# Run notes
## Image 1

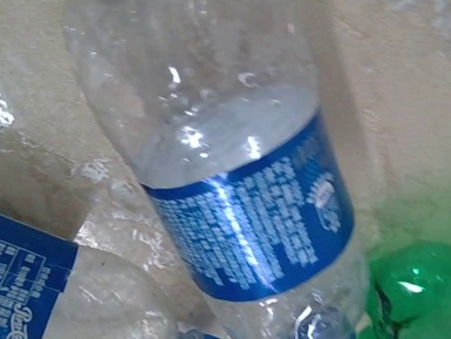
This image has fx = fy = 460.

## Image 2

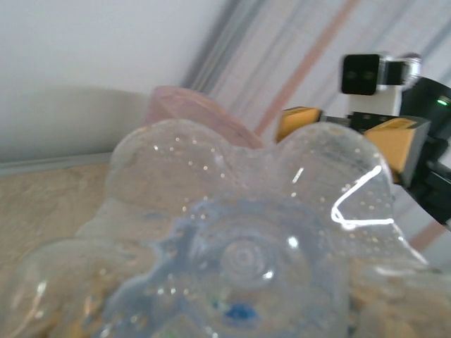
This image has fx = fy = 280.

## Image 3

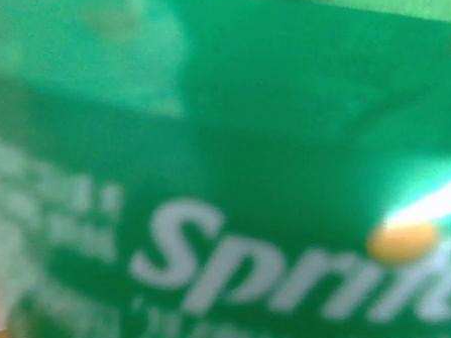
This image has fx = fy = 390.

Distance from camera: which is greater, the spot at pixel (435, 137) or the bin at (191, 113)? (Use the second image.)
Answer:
The bin at (191, 113) is the more distant one.
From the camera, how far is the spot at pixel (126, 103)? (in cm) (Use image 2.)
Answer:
About 82.4 centimeters.
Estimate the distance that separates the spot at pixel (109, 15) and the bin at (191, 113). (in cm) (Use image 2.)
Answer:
Around 28.2 centimeters.
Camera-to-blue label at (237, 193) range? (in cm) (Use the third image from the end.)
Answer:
11.2 centimeters from the camera.
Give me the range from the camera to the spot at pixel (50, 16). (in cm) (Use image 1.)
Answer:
Roughly 14.8 centimeters from the viewpoint.
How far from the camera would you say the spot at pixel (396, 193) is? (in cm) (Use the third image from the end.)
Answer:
18.2 centimeters from the camera.
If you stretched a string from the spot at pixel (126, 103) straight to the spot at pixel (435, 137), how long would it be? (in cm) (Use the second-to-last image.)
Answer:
Somewhere around 75.4 centimeters.
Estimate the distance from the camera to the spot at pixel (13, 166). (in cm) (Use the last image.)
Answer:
Depth: 7.4 centimeters.
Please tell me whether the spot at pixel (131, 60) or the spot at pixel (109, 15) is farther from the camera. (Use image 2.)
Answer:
That's the spot at pixel (131, 60).
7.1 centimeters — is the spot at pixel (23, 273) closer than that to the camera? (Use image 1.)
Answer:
No.
